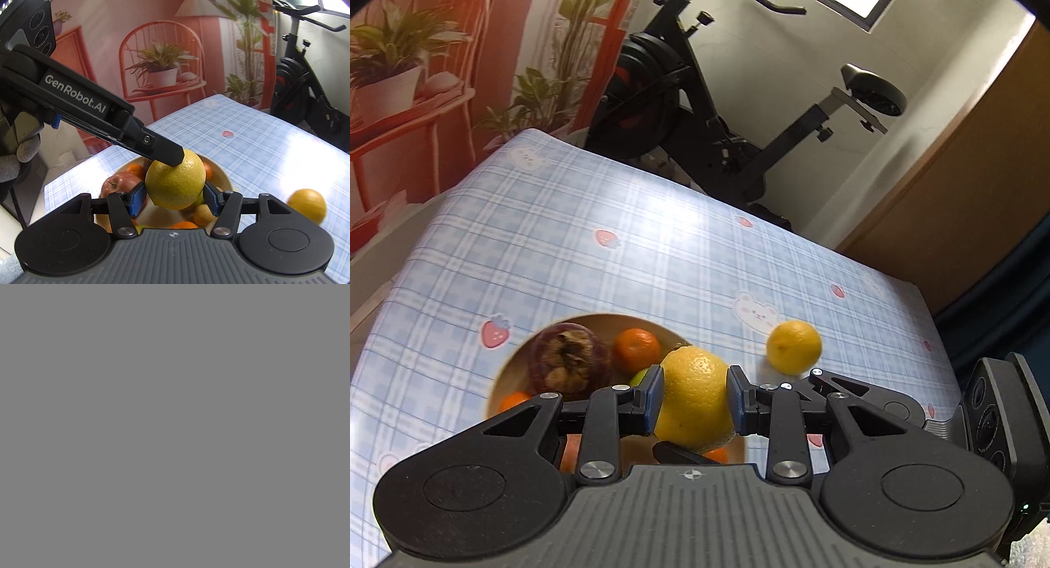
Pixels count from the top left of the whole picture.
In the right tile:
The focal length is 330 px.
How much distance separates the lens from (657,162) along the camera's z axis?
4.070ft

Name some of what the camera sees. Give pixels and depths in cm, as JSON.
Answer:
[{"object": "large yellow orange", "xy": [696, 399], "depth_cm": 14.2}, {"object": "dark purple fruit", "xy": [566, 360], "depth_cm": 17.8}, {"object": "blue plaid cloth", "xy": [612, 244], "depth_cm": 32.7}, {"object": "exercise bike", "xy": [700, 114], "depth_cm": 95.0}]

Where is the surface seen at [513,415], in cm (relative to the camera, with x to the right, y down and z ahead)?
(-5.0, 3.1, 7.6)

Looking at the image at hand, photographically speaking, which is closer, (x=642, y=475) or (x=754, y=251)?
(x=642, y=475)

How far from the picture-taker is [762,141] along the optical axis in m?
1.224

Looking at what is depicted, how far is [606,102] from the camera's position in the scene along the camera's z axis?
101.8 cm

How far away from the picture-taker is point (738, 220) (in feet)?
1.504

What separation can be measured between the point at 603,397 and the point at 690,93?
108.7 centimetres

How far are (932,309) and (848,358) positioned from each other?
1.769 ft

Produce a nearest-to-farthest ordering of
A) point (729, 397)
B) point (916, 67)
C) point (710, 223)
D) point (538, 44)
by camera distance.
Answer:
point (729, 397)
point (710, 223)
point (538, 44)
point (916, 67)

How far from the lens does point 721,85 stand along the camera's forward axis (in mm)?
1124

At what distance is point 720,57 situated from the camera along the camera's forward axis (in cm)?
104.7

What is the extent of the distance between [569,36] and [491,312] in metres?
0.805

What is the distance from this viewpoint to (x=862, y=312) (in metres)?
0.460

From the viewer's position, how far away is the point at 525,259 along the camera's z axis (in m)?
0.271

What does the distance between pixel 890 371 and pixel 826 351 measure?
13.2cm

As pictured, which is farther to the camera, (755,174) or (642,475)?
(755,174)

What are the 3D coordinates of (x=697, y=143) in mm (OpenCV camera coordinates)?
(-5, -542, 1034)
